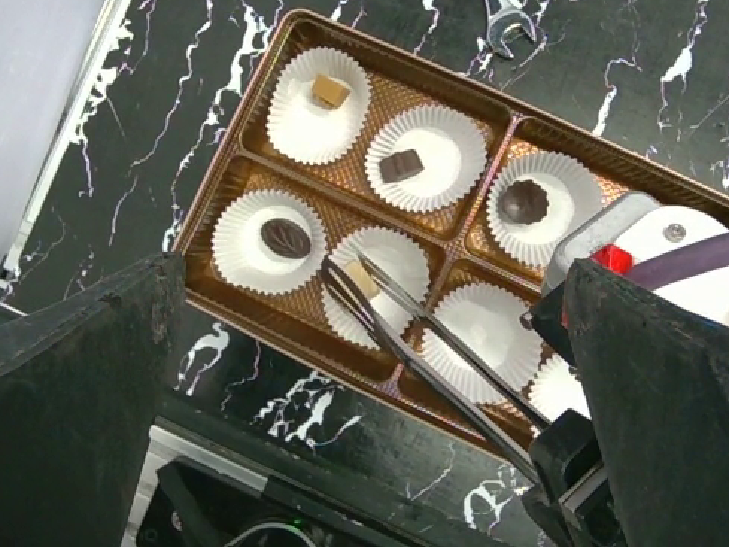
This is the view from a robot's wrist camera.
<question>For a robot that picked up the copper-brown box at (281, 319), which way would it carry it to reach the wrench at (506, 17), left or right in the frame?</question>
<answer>right</answer>
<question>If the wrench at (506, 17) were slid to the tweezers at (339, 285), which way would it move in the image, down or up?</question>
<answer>down</answer>
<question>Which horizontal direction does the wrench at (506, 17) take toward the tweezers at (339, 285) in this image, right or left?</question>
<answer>left</answer>
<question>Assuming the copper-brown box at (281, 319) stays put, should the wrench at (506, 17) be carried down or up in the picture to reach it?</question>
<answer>down</answer>
